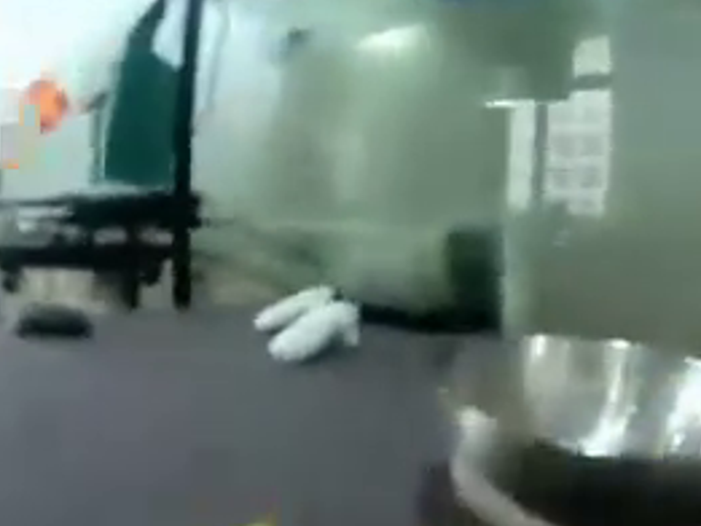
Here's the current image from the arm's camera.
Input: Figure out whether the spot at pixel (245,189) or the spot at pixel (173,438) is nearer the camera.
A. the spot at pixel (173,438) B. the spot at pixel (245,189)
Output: A
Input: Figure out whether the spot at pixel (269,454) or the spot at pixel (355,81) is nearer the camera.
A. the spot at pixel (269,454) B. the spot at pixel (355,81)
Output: A
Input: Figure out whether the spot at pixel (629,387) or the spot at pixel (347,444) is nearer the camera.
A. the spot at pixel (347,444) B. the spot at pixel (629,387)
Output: B
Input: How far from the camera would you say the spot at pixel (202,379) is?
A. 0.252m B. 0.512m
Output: B
